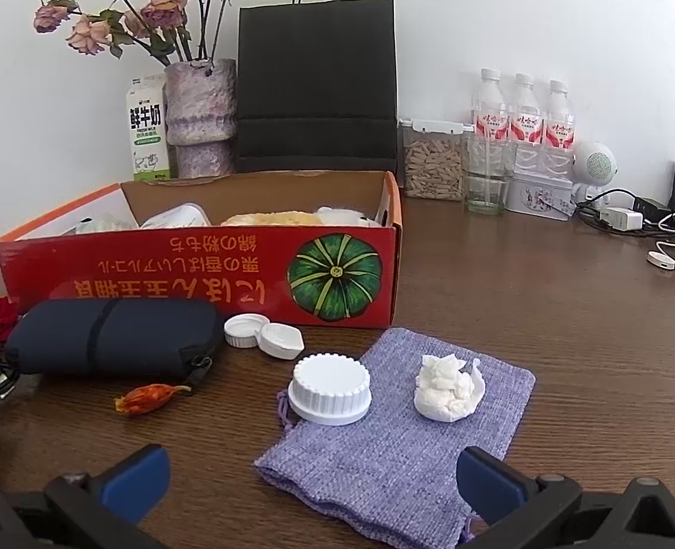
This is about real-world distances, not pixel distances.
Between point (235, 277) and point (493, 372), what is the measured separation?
17.2 cm

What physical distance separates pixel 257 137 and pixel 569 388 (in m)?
0.60

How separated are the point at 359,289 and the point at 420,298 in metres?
0.08

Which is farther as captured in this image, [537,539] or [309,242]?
[309,242]

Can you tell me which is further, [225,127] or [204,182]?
[225,127]

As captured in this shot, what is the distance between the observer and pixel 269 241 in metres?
0.27

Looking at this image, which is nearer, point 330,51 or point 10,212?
point 330,51

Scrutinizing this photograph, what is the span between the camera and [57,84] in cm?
80.5

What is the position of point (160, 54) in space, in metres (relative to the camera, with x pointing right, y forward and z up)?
(-0.292, 0.650, 0.389)

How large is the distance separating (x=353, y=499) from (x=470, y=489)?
0.06 m

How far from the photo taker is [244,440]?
195mm

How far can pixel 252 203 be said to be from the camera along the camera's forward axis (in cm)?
49.8

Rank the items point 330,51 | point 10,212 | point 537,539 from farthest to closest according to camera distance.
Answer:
point 10,212, point 330,51, point 537,539

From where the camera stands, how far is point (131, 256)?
283 millimetres

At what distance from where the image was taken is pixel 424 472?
0.17 metres

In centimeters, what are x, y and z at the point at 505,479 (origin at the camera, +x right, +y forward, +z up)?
(4.2, 9.4, -4.8)

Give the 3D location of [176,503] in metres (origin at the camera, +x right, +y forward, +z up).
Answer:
(-0.067, 0.157, -0.094)

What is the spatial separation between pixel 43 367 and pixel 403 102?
69.5 cm

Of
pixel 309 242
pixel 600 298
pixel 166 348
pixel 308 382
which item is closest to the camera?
pixel 308 382

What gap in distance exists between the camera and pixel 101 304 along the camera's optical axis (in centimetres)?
25.6

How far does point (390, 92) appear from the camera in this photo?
626mm

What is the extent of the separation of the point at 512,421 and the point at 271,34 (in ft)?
2.18

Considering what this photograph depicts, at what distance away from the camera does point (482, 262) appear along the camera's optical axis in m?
0.42
